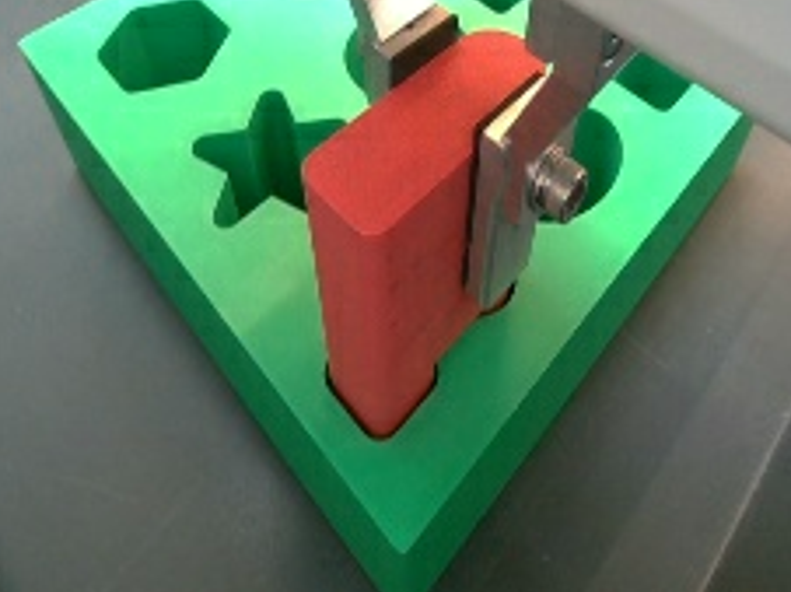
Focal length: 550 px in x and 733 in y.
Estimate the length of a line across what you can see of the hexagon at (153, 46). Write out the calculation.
Real size ~ 5.4 cm
Opposite edges: (99, 58), (226, 32)
Size in pixels = sqrt((226 - 99)**2 + (58 - 32)**2) = 130 px
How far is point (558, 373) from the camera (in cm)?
17.3
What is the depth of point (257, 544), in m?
0.183
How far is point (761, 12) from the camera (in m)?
0.061
